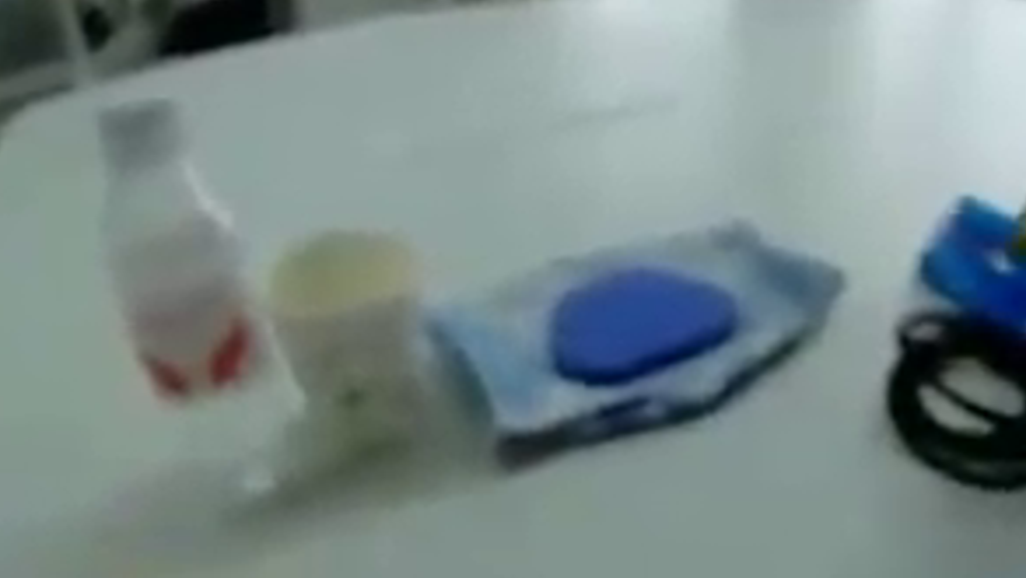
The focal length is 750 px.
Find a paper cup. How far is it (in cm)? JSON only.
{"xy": [348, 289], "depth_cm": 30.7}
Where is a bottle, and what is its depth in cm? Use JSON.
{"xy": [169, 236], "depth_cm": 23.1}
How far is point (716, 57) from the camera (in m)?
0.897
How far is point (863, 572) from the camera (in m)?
0.275
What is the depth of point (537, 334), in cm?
38.4
